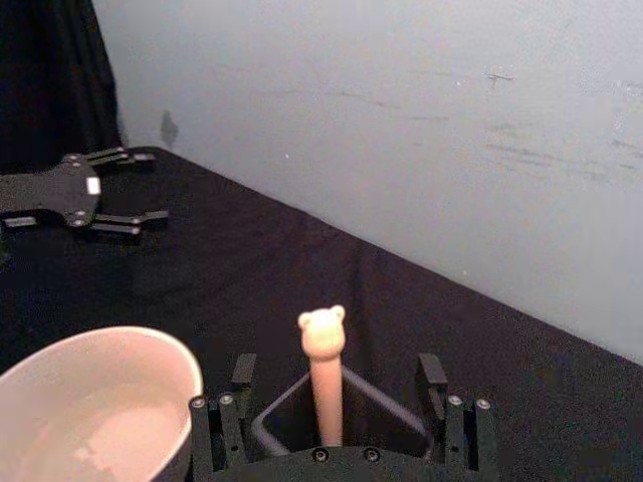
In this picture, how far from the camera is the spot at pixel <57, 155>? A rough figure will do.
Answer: ~90 cm.
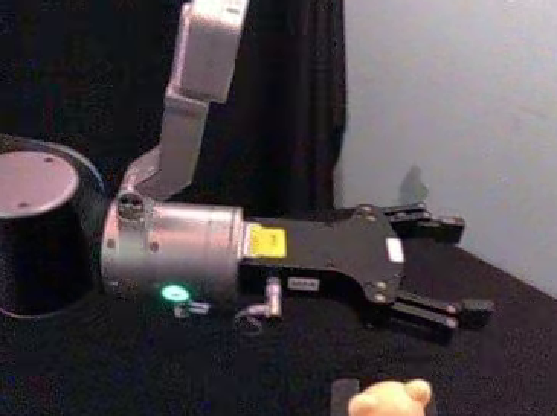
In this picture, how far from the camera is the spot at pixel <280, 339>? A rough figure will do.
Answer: ~52 cm.
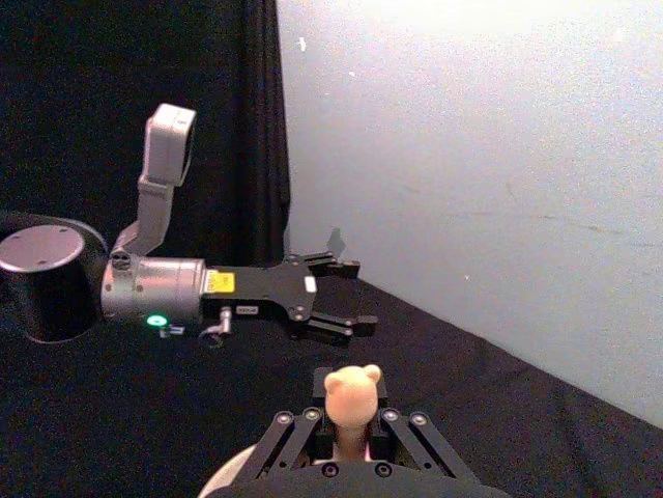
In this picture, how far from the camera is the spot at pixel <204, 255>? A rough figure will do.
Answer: ~101 cm.
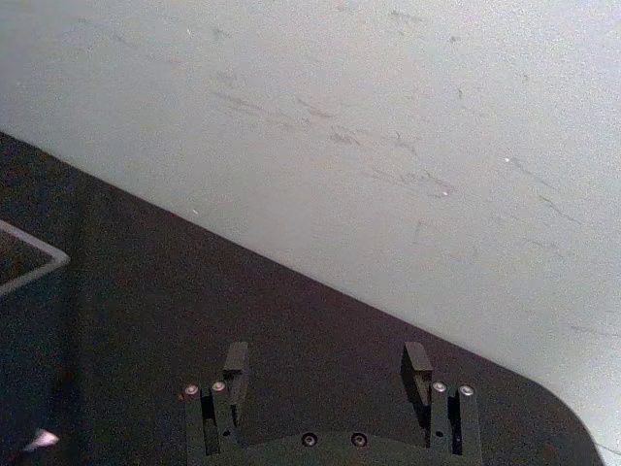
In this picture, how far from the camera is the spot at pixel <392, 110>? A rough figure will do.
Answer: ~37 cm.
